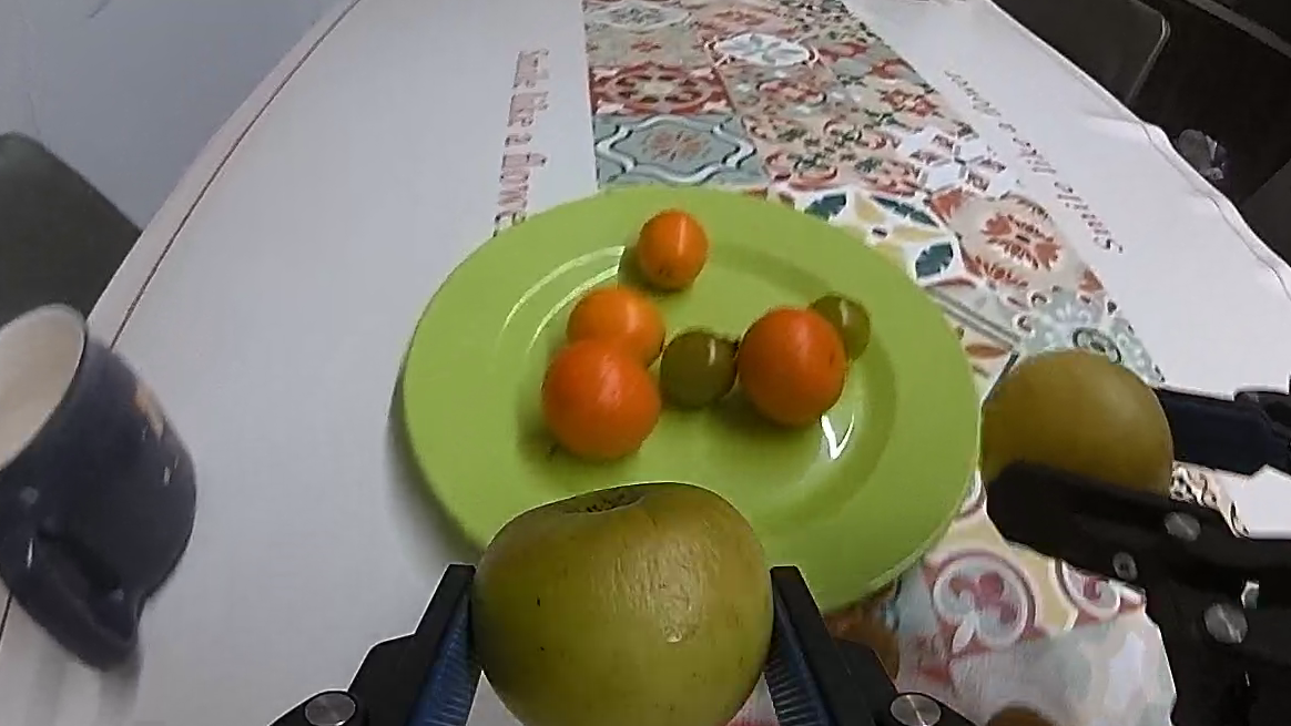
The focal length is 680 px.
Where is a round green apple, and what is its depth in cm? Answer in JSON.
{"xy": [624, 623], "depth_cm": 8.8}
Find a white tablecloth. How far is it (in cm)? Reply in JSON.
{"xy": [364, 122], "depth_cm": 42.8}
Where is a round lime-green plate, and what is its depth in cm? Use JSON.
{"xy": [863, 477], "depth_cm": 22.7}
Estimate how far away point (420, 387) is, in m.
0.238
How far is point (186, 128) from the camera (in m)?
1.029
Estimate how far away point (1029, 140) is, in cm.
44.2
